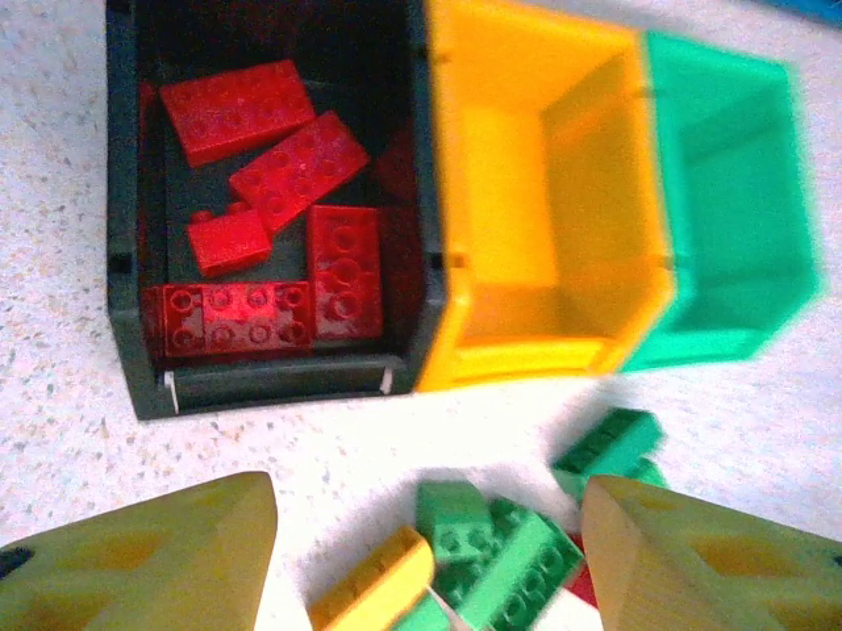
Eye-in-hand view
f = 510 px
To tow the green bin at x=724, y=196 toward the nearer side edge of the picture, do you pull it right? yes
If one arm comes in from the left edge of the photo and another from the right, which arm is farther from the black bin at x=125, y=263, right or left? right
